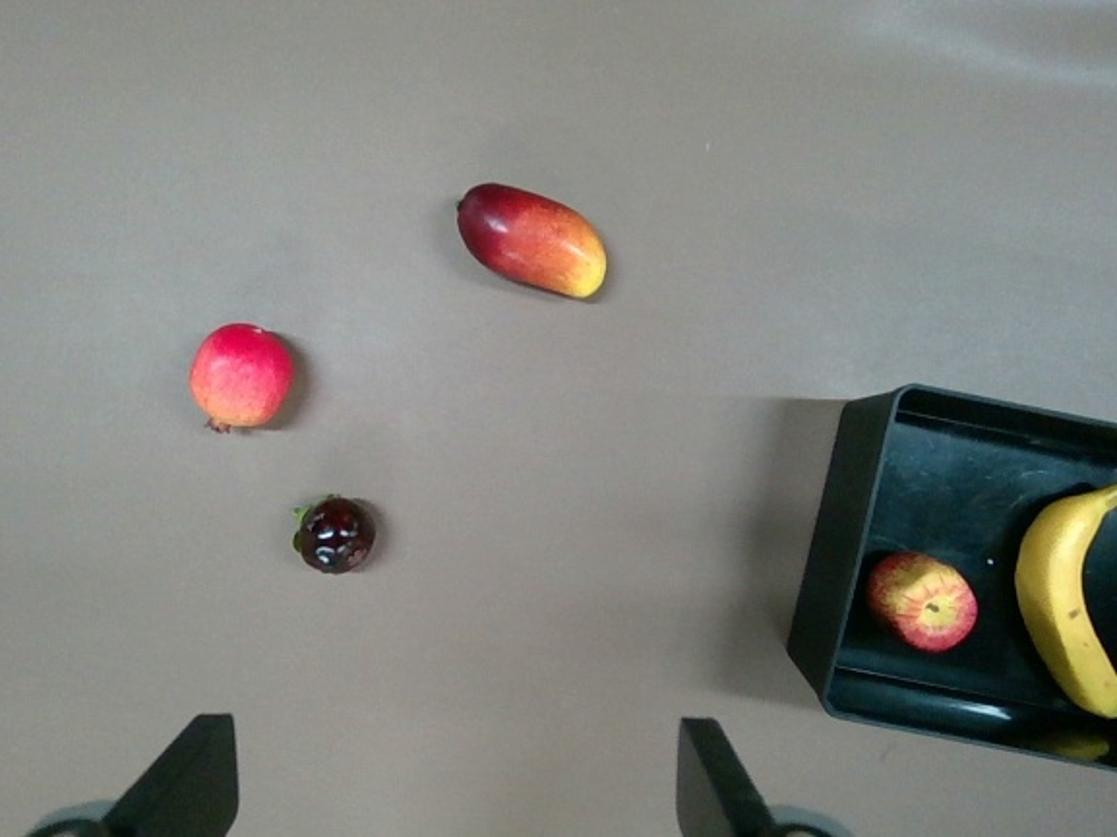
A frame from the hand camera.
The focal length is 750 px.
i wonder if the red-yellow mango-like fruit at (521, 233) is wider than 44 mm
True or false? true
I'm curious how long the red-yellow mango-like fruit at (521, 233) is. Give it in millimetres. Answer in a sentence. It measures roughly 120 mm.
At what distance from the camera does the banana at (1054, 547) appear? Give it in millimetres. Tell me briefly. 581 mm or so.
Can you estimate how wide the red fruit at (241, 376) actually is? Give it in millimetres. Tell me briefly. roughly 74 mm
